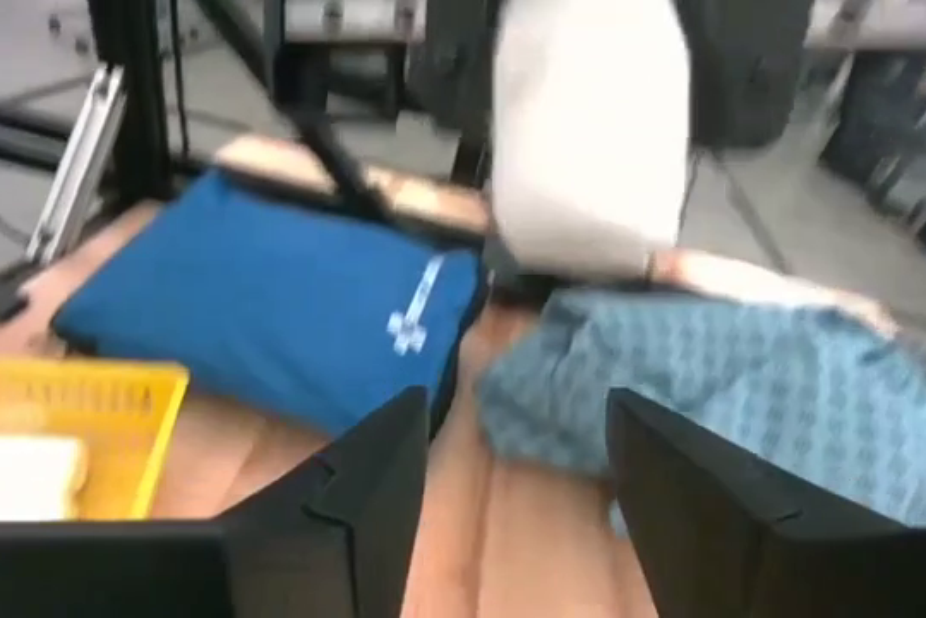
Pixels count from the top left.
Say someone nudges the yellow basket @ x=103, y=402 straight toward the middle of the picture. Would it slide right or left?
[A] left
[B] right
B
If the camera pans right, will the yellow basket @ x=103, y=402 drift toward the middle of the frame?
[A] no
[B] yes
A
